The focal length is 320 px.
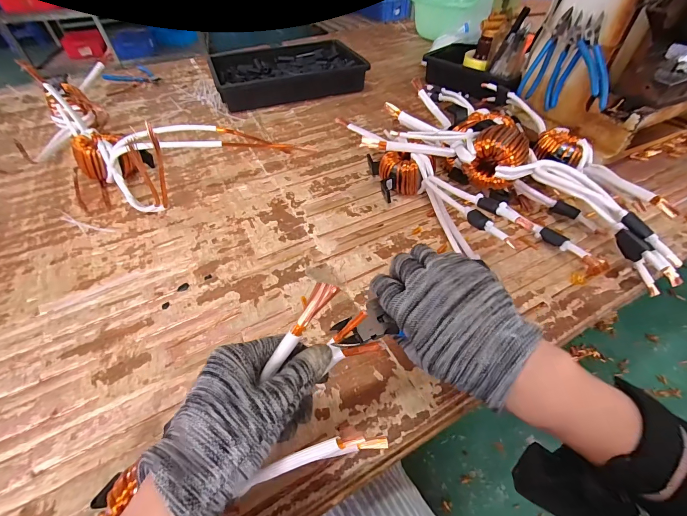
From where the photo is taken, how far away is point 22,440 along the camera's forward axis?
0.29 m

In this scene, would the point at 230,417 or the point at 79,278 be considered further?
the point at 79,278

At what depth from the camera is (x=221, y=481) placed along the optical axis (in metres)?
0.15

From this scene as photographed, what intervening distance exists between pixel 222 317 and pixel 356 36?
1239 millimetres

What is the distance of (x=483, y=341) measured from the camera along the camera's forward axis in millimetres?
208

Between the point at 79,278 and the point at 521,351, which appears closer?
the point at 521,351

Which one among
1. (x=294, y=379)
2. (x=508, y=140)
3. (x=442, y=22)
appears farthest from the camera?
(x=442, y=22)

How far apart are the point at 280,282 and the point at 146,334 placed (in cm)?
15.8

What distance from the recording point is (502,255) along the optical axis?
0.43 m

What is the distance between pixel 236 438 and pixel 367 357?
19.0cm

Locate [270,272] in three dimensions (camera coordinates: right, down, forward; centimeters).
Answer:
(-9.4, 1.9, 41.1)

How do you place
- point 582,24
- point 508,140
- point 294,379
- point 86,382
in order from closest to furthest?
1. point 294,379
2. point 86,382
3. point 508,140
4. point 582,24

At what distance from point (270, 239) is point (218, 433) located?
0.32 m

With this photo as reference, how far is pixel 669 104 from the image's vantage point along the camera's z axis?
54.0 cm

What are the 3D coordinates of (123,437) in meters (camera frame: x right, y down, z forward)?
(-0.201, 0.163, 0.289)

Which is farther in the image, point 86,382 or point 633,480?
point 86,382

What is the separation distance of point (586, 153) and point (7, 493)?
776 mm

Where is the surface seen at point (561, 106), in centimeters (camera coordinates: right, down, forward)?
(43.1, -29.8, 62.7)

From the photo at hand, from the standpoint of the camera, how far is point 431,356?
213 mm

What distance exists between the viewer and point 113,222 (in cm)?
48.4

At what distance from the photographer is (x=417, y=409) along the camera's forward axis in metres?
0.30

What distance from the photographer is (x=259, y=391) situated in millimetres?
179

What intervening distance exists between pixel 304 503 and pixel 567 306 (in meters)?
0.35
